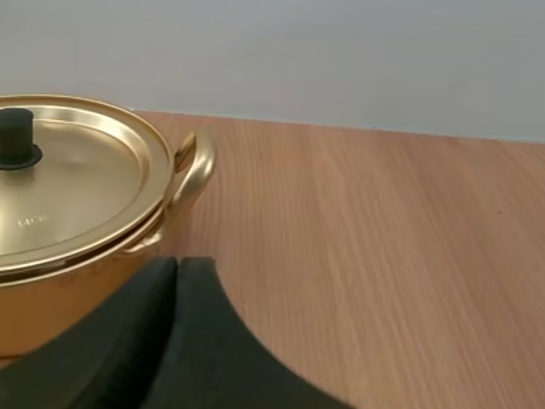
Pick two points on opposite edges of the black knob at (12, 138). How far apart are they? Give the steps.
Real span ≈ 3.2 cm
Endpoints: (12, 108), (14, 169)
Apparent span = √((14 − 12)² + (169 − 108)²) = 61 px
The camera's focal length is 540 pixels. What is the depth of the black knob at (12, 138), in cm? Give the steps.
Distance = focal length × real span ÷ apparent span = 540 × 3.2 ÷ 61 = 28.3 cm
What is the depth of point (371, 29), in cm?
46.0
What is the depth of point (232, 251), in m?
0.347
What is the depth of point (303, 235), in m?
0.364
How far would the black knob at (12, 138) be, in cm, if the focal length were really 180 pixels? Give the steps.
Distance = focal length × real span ÷ apparent span = 180 × 3.2 ÷ 61 = 9.4 cm
